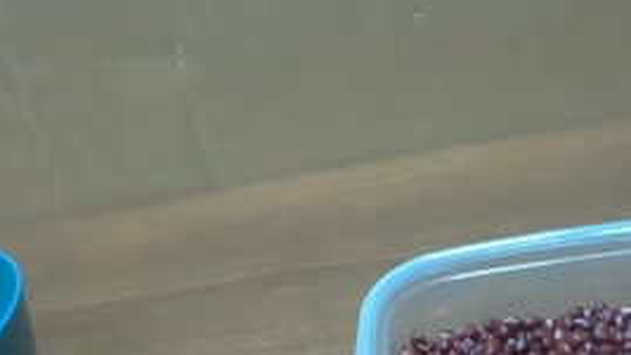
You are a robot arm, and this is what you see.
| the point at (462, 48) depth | 59.0cm |
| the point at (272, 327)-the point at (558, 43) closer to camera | the point at (272, 327) |
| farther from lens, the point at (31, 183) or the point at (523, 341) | the point at (31, 183) |
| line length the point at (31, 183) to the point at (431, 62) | 35.9cm |
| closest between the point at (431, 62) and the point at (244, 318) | the point at (244, 318) |
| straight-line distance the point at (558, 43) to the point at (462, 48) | 7.2cm |
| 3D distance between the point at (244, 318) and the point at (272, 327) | 2.5cm |
